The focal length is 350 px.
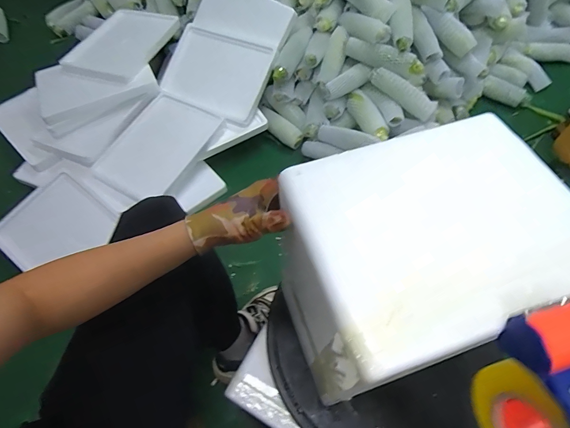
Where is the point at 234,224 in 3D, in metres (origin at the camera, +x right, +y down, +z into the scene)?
(-0.054, 0.011, 0.375)

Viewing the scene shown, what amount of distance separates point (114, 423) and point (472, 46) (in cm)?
128.0

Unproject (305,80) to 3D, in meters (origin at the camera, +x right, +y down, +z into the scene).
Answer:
(0.067, -0.446, 1.170)

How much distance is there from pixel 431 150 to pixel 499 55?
1247 mm

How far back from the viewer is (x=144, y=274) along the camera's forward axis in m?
0.40

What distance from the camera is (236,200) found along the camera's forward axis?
0.39 metres

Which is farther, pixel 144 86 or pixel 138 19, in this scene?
pixel 138 19

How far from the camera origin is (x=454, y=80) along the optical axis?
1.12 meters

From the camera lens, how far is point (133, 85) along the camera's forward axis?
3.482 ft

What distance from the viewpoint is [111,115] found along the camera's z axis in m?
1.08

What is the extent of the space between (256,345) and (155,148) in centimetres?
70.7

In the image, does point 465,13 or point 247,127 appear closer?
point 247,127

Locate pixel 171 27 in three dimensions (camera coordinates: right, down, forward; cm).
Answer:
(-37.9, -62.4, 117.1)

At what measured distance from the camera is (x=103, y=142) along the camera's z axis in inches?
43.12

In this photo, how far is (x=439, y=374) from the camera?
0.55m

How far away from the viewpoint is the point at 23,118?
1.10 meters

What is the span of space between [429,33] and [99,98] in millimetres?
1021

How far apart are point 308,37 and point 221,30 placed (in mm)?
288

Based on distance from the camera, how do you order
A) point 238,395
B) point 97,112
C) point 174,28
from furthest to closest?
point 174,28
point 97,112
point 238,395

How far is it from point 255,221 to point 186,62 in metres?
0.99

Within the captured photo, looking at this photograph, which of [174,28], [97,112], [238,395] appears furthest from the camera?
[174,28]

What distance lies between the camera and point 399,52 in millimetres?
1035

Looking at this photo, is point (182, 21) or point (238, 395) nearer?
point (238, 395)
